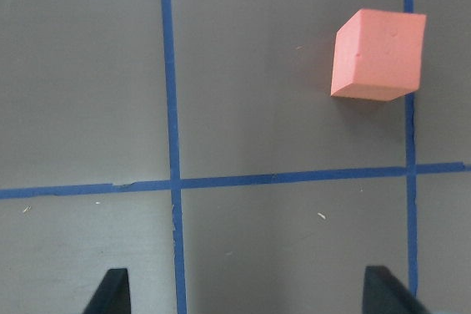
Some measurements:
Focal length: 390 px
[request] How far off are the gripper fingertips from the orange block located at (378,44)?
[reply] Approximately 26.4 centimetres.
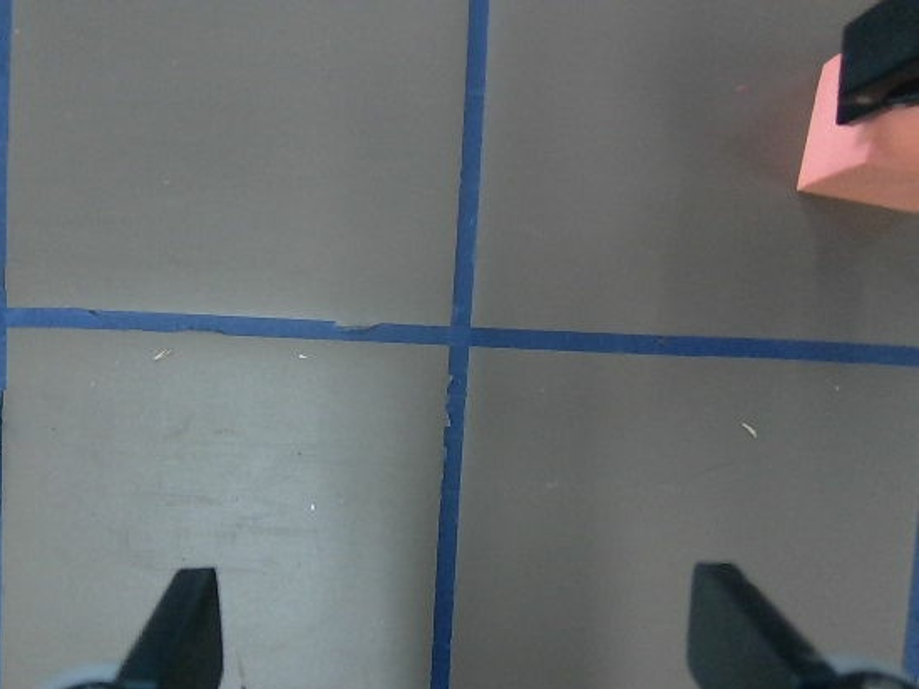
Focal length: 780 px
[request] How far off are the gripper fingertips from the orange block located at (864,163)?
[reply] Approximately 28.4 centimetres.
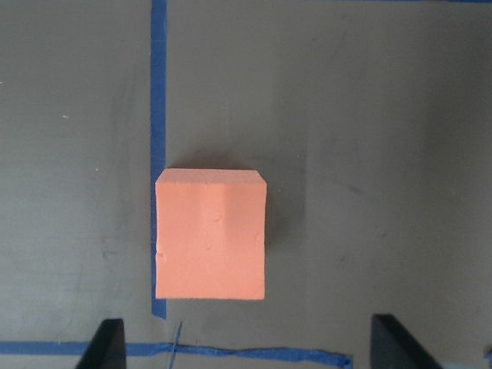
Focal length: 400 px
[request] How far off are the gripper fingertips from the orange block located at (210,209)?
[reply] Approximately 6.6 centimetres.
